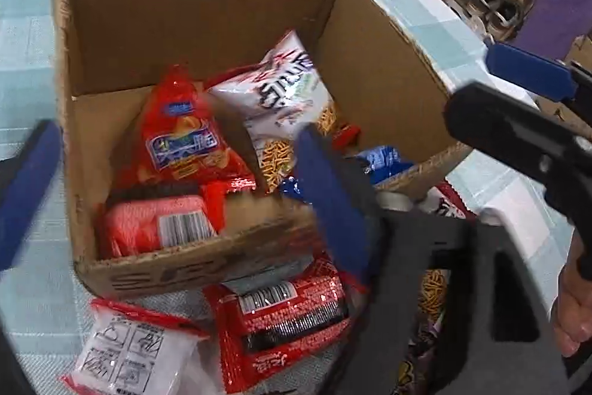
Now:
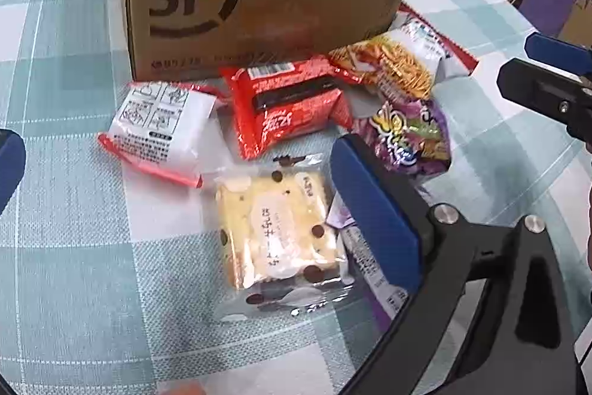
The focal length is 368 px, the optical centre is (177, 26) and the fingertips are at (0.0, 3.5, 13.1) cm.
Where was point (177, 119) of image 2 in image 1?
[149, 375]
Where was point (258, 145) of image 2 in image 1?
[244, 379]
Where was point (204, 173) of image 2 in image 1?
out of view
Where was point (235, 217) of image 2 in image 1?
out of view
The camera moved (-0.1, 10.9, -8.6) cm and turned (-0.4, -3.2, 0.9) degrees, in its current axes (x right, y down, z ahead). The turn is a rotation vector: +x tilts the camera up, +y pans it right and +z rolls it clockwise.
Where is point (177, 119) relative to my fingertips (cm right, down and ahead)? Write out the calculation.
Match in image 1: (149, 375)
Lens distortion: too large to triangulate
Estimated depth ≈ 19.4 cm
Right of the camera = (x - centre x) × depth / focal length = (177 - 177) × 19.4 / 368 = 0.0 cm
Down from the camera = (y - centre y) × depth / focal length = (119 - 26) × 19.4 / 368 = 4.9 cm
Offset = (right, down, depth) - fingertips = (0.0, 4.9, 19.4) - (0.0, 3.5, 13.1) = (0.0, 1.4, 6.3) cm
If I closed now, would that point be between the fingertips? no
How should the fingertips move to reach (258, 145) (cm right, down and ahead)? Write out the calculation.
Match in image 1: (244, 379)
Lens distortion: too large to triangulate
Estimated depth ≈ 19.8 cm
Right of the camera ≈ 4.6 cm
Down from the camera ≈ 6.7 cm
Offset = (right, down, depth) - fingertips = (4.6, 6.7, 19.8) - (0.0, 3.5, 13.1) = (4.6, 3.2, 6.7) cm
If I closed now, would that point be between the fingertips? no
